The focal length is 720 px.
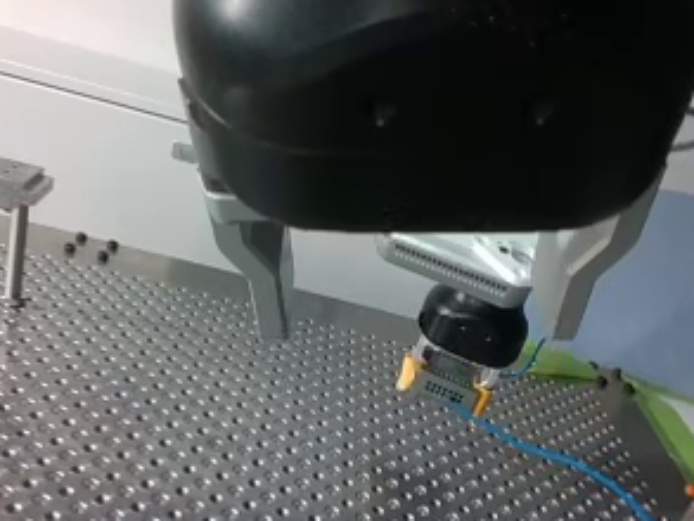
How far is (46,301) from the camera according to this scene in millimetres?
577

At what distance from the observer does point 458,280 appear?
1.358 feet

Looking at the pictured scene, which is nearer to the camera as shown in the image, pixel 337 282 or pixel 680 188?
pixel 337 282

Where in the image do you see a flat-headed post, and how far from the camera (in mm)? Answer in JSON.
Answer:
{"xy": [13, 233], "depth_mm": 536}

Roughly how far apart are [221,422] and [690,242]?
0.825 m

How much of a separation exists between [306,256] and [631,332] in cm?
54.1

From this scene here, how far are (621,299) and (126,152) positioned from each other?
768 millimetres

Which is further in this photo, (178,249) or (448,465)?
(178,249)

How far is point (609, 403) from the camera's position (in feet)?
2.230

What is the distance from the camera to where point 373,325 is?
697 mm

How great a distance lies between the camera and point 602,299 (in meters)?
0.906

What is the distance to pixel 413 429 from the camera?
0.546 m

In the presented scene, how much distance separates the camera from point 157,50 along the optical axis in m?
1.322

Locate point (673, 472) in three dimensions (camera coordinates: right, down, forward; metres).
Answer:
(0.273, 0.177, 0.591)

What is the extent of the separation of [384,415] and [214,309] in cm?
18.9

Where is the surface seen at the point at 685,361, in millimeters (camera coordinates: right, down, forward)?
(395, 117, 830)

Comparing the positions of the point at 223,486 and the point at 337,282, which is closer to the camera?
the point at 223,486

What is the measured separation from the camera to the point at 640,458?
1.966ft
